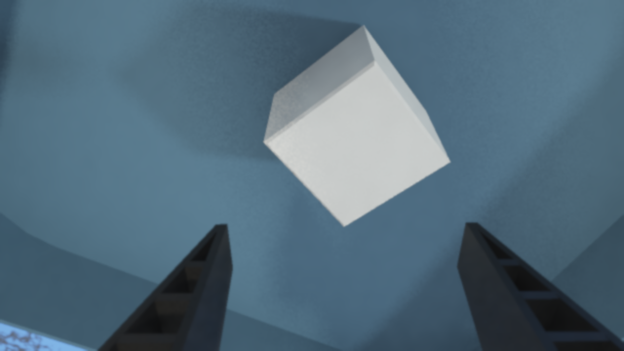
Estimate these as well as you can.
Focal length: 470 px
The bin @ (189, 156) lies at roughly 22.8 centimetres from the camera.
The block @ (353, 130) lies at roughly 16.5 centimetres from the camera.
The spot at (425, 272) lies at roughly 26.5 centimetres from the camera.
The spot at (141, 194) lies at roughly 24.0 centimetres from the camera.
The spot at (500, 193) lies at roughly 23.6 centimetres from the camera.
